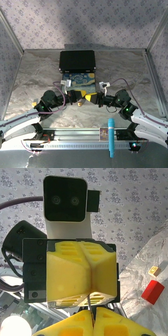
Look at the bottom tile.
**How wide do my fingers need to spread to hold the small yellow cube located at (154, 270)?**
It's about 32 mm across.

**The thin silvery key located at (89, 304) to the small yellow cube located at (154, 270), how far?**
They're about 444 mm apart.

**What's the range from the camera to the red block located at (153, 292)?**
422 mm, roughly.

